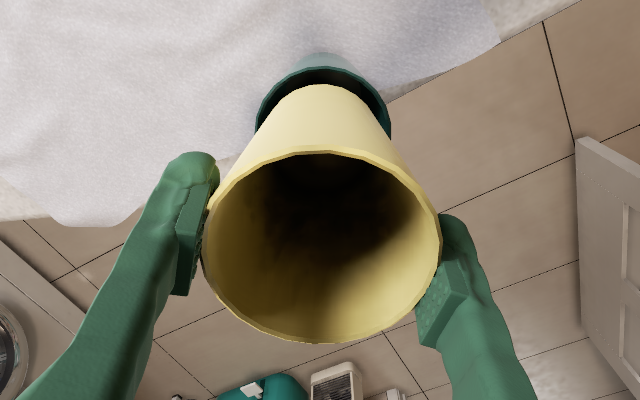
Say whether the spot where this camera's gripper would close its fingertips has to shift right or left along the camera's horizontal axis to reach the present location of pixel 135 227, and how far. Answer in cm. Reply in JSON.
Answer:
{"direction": "left", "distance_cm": 4.4}

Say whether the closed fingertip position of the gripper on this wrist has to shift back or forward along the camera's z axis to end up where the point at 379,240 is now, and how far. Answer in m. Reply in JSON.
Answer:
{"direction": "forward", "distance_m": 0.022}

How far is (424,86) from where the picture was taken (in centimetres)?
116.1

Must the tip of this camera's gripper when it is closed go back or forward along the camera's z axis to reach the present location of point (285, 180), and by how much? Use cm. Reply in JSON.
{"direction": "forward", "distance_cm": 7.2}

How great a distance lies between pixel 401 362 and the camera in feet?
5.742

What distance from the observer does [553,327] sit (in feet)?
5.377

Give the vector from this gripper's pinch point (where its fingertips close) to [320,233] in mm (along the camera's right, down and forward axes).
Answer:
(1, 8, 45)

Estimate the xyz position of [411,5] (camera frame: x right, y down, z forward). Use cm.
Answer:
(6.5, -13.7, 27.2)

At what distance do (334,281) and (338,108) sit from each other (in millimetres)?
67

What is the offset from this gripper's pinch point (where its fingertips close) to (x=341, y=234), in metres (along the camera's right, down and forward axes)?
(0.010, 0.008, 0.042)

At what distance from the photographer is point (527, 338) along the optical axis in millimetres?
1672

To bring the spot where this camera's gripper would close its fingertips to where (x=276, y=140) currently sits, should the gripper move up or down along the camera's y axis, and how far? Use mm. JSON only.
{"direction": "up", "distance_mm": 24}

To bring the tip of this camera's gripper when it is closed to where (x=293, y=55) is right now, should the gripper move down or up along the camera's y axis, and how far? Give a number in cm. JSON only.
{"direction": "up", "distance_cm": 11.6}

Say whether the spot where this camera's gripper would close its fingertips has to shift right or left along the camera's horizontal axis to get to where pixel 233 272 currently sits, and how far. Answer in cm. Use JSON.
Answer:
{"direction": "left", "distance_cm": 2.9}

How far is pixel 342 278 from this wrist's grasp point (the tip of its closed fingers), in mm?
31

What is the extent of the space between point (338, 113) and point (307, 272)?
0.065 metres

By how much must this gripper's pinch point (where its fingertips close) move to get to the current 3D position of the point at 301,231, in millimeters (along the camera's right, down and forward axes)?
(-8, 7, 44)

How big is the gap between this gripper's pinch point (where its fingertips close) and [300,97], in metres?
0.059

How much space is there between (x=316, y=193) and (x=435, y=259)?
0.107 meters

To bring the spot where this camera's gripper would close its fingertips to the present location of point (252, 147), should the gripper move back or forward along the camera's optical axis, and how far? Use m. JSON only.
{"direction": "back", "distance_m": 0.018}
